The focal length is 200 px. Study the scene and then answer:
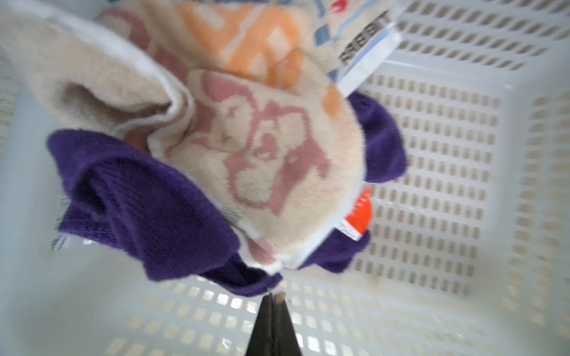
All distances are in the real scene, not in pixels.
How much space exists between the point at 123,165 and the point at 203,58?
6.8cm

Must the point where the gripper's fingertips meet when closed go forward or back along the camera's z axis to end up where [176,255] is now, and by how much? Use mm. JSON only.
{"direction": "back", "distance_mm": 19}

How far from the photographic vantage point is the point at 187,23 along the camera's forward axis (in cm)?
10.1

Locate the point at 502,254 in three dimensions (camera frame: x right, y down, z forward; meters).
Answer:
(0.204, 0.069, 0.178)

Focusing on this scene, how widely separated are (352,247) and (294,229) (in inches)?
3.42

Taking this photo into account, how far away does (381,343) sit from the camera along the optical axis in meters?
0.137

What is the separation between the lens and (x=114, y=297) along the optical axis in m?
0.118

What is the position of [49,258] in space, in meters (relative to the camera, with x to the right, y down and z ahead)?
(-0.110, 0.040, 0.098)

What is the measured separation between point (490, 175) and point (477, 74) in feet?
0.280

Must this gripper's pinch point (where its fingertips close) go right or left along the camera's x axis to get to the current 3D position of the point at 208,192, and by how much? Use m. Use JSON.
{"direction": "left", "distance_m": 0.029}

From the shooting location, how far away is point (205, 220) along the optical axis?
0.083m

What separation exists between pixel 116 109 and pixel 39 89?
0.070 ft

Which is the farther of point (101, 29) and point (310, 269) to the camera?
point (310, 269)

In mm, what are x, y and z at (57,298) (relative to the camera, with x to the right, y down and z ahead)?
(-105, 58, 96)

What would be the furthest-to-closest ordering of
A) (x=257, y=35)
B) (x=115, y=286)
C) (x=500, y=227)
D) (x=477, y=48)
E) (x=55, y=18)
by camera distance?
(x=500, y=227)
(x=477, y=48)
(x=115, y=286)
(x=257, y=35)
(x=55, y=18)

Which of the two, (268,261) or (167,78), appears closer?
(167,78)

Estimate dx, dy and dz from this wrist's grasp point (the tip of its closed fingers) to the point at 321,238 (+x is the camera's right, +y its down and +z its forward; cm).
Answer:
(3.0, -1.2, 3.0)

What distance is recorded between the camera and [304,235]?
0.113 metres

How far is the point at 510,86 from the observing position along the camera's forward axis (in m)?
0.183

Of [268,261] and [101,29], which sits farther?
[268,261]

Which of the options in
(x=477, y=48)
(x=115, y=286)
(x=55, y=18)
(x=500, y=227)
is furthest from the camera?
(x=500, y=227)

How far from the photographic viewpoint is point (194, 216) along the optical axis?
0.262ft

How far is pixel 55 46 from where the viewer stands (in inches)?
2.29

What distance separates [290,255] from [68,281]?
117 millimetres

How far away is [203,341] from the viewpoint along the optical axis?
11.0cm

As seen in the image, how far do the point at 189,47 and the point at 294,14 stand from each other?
0.186 feet

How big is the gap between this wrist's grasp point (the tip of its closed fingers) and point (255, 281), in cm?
5.8
